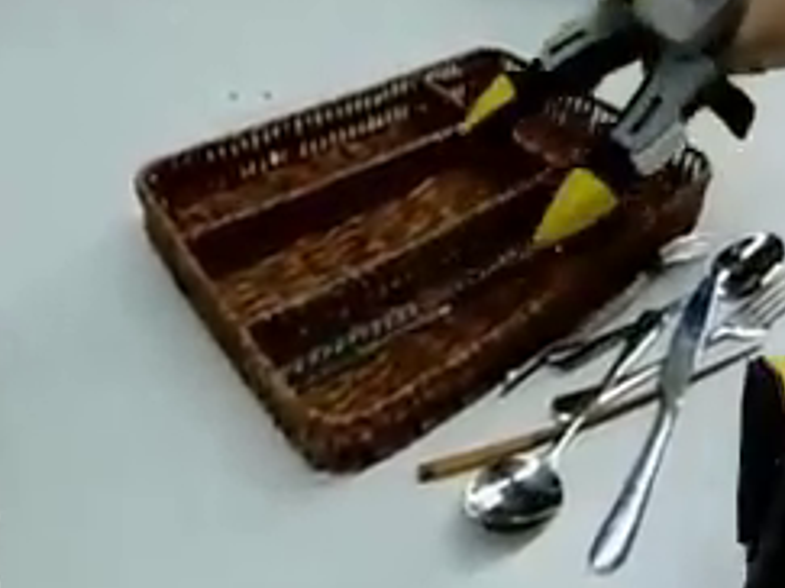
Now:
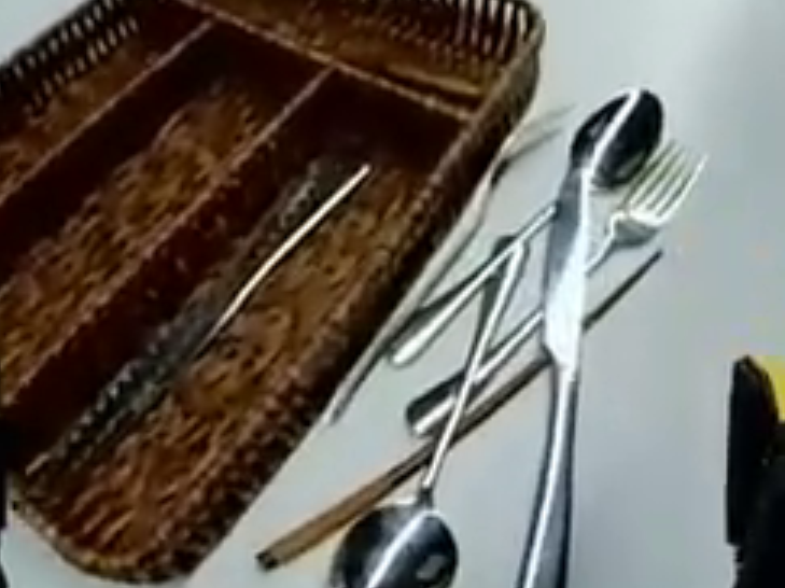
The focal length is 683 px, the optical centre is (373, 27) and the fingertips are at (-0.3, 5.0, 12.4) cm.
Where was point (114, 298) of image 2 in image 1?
[359, 279]
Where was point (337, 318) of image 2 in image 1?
[513, 331]
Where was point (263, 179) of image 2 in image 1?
[485, 232]
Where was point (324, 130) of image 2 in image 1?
[535, 211]
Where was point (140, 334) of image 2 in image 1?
[376, 309]
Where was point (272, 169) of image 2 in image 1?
[493, 228]
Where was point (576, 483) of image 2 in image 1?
[655, 485]
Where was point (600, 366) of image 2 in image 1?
[696, 411]
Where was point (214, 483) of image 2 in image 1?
[404, 412]
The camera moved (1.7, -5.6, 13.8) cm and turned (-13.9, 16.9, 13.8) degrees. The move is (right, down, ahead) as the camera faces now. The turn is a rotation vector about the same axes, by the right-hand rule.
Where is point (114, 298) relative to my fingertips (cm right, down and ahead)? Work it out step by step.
In image 1: (359, 279)
Lens distortion: too large to triangulate
Depth ≈ 25.5 cm
Right of the camera ≈ -10.8 cm
Down from the camera ≈ 11.3 cm
Offset = (right, down, depth) − fingertips = (-10.8, 11.3, 25.5) − (-0.3, 5.0, 12.4) = (-10.5, 6.3, 13.1) cm
Would closing now pinch that exact spot? no
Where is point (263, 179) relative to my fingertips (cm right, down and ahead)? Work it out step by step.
In image 1: (485, 232)
Lens distortion: small
Without the rotation = (485, 232) rotated by (13.9, -16.9, -13.8) degrees = (307, 53)
Disparity in y = 53 − 179 = -126 px
Pixels from centre = 53 − 27 = 26 px
Depth = (focal length × move down − pixels from centre × move ahead) / disparity = (683 × (-5.6) − 26 × 13.8) / (-126) = (-3824.8 − 358.8) / (-126) = -4183.6 / (-126) = 33.2 cm
Right of the camera ≈ -5.5 cm
Down from the camera ≈ 7.6 cm
Offset = (right, down, depth) − fingertips = (-5.5, 7.6, 33.2) − (-0.3, 5.0, 12.4) = (-5.2, 2.6, 20.8) cm
Would closing now pinch that exact spot? no
